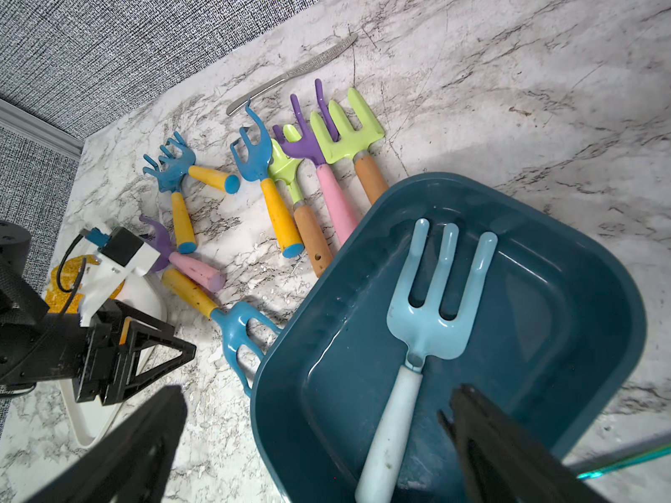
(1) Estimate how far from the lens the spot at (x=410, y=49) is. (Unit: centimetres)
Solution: 34 centimetres.
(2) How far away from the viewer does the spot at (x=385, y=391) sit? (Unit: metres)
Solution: 0.25 metres.
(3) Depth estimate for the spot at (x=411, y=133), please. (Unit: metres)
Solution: 0.31 metres.
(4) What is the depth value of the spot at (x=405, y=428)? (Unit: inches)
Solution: 9 inches.
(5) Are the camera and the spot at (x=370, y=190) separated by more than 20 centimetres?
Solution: Yep.
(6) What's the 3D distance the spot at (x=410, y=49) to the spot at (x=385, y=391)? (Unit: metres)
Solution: 0.35 metres.
